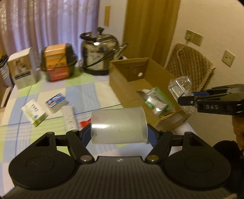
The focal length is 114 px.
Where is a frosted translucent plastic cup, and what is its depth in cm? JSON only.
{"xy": [119, 125], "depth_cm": 13.0}
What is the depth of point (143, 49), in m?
0.869
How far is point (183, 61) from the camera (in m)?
0.786
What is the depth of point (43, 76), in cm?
56.2
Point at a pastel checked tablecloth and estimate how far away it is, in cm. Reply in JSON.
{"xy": [85, 88], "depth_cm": 51.6}
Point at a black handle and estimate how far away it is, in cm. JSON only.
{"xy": [103, 58], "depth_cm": 54.0}
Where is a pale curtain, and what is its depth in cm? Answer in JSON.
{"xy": [50, 23], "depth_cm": 100.0}
